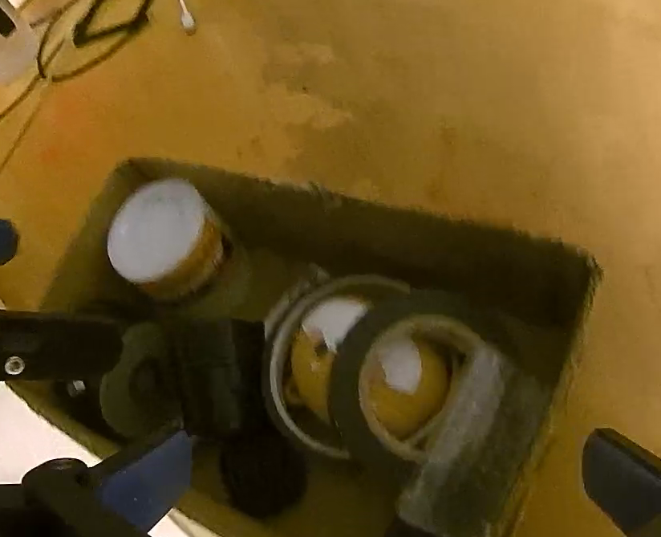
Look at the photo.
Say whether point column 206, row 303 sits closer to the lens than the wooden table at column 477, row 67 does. Yep.
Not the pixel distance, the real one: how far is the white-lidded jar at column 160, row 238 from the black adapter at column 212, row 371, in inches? 2.7
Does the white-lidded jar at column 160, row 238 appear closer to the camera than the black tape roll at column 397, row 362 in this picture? Nope.
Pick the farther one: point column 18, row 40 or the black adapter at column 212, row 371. point column 18, row 40
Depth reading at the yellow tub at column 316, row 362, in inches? 9.4
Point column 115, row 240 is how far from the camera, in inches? 11.1
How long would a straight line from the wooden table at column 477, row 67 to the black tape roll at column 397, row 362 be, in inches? 8.2
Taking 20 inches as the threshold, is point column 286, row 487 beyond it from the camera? Nope.
